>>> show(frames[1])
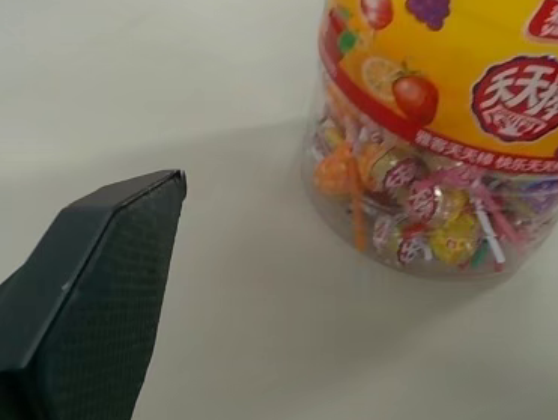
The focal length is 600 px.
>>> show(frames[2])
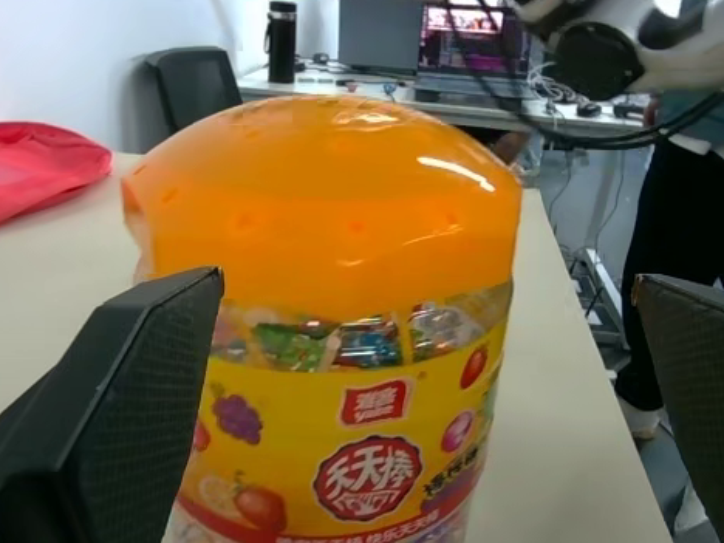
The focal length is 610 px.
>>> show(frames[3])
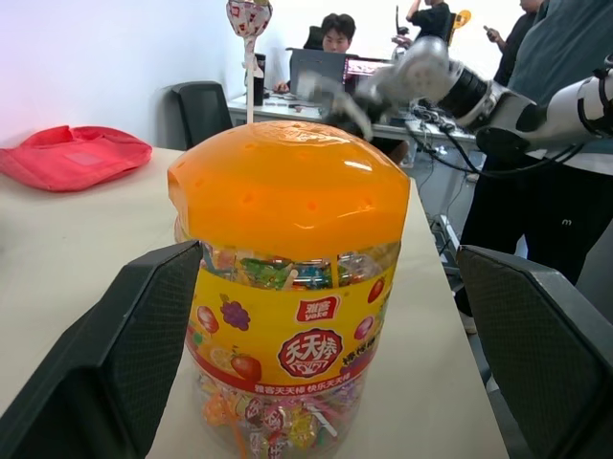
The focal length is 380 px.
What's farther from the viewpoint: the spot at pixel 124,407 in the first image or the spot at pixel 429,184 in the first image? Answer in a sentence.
I'd go with the spot at pixel 429,184 in the first image.
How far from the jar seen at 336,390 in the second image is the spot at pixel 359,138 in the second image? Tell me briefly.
approx 0.069 meters
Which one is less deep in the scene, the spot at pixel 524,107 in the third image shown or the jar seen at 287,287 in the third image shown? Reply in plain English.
Should be the jar seen at 287,287 in the third image shown.
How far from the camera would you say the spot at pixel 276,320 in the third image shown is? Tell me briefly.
Roughly 0.173 meters.
